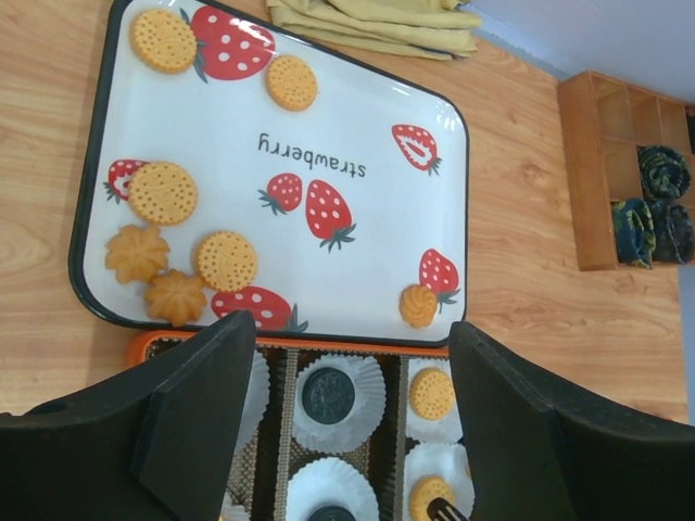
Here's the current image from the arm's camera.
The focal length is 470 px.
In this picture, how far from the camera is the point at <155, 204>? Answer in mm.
340
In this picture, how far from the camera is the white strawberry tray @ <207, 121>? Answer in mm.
379
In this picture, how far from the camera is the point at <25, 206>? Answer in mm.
309
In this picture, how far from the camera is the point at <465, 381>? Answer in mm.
123
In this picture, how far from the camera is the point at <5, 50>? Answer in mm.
315
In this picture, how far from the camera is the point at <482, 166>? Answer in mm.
546
